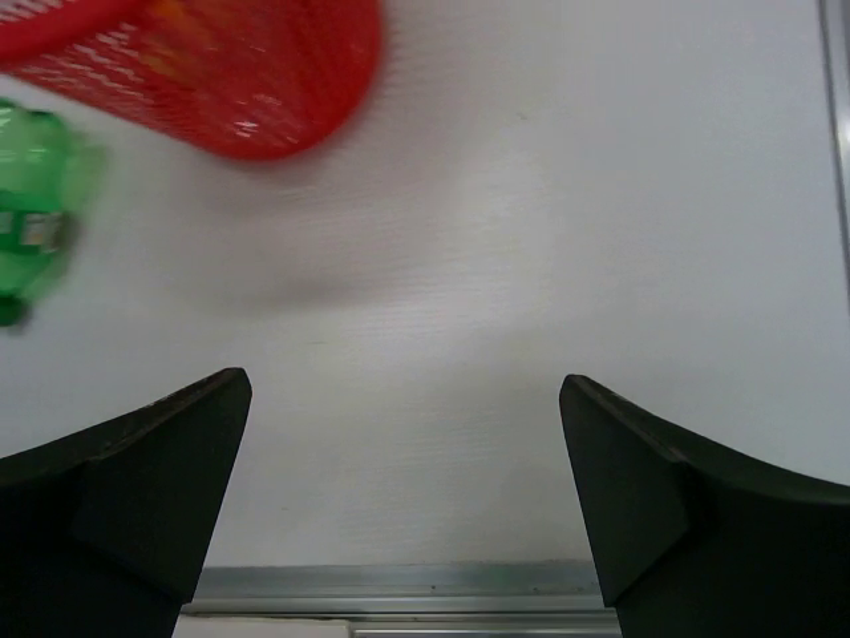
On which side, left or right, of the fingers is the green bottle near <51, 169>?
left
How far should I advance the hand so its fingertips are level with the green bottle near <51, 169>? Roughly is fine.
24 cm
